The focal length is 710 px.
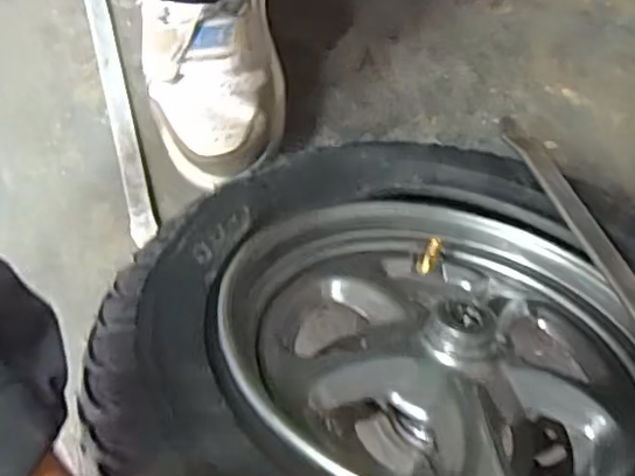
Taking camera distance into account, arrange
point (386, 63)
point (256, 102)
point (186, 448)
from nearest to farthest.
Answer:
point (186, 448)
point (256, 102)
point (386, 63)

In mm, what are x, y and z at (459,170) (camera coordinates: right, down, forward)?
(99, -47, 488)

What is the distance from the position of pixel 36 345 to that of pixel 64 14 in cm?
46.7

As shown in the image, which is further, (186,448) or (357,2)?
(357,2)

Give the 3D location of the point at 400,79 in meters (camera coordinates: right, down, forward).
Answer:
(0.072, -0.135, 0.601)

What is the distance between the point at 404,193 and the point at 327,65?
0.174 meters

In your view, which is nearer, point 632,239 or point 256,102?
point 632,239

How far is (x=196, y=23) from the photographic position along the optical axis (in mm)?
519

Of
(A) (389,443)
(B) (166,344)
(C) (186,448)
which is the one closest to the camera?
(C) (186,448)

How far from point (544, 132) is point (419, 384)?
294mm

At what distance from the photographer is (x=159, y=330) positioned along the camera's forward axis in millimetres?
367

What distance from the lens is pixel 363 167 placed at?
0.495 metres

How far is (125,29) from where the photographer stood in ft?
2.068

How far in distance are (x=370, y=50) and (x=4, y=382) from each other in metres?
0.447

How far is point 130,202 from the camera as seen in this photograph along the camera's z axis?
59.1 centimetres

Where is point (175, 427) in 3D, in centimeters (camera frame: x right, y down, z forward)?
(-6.1, 8.2, 31.6)

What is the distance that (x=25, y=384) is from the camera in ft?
0.809

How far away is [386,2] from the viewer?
0.618 meters

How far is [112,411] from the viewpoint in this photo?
32.9 centimetres

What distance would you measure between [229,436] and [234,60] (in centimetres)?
30.5

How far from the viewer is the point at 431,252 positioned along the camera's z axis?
1.550 feet

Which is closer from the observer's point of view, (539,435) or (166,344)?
(166,344)

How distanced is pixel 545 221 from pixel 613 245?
4.4 centimetres
